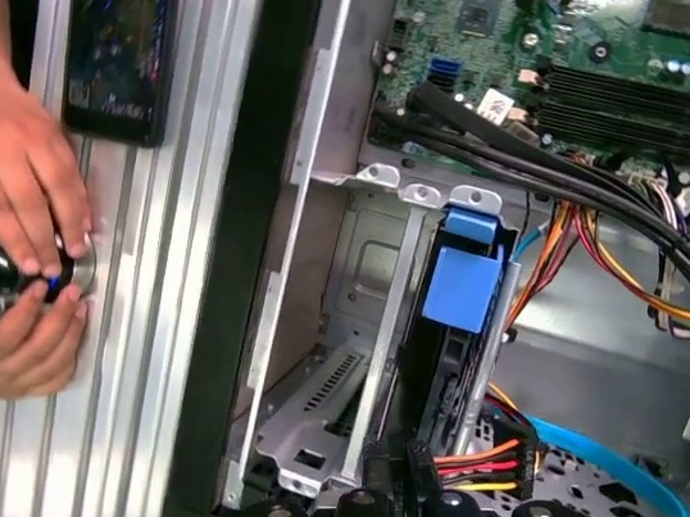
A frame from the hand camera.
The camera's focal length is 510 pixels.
Check whether the distance from the camera to the point at (x=322, y=57) exceeds 26 cm.
1) Yes 2) No
2

Depth reading at the disk @ (x=459, y=300)?
1) 17 cm 2) 4 cm 3) 8 cm 4) 2 cm
1

I'm trying to figure out how much farther back the point at (x=62, y=282) is than the point at (x=616, y=99). Any idea?
1) 7 cm 2) 11 cm
2

How far back from the lens is the point at (x=322, y=49)?
1) 17 cm 2) 61 cm 3) 32 cm 4) 118 cm
1

